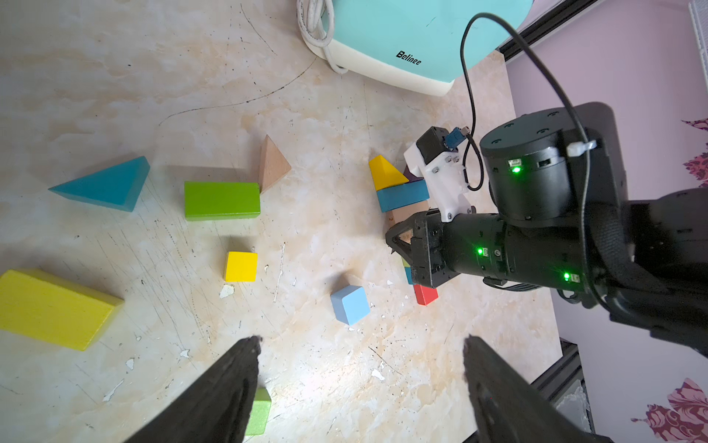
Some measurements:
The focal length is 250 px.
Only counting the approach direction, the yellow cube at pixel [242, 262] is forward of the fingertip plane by 11.9 centimeters.
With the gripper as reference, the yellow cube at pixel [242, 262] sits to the left.
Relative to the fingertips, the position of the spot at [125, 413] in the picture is lower.
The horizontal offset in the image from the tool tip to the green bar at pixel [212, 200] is 12.6 centimeters to the left.
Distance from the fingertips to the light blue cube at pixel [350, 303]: 18.1 centimeters.
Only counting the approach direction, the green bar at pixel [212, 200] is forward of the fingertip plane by 13.5 centimeters.
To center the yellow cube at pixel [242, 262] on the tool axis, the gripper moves 10.4 centimeters to the left and 5.1 centimeters down.
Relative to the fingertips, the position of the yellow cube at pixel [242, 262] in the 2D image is higher.
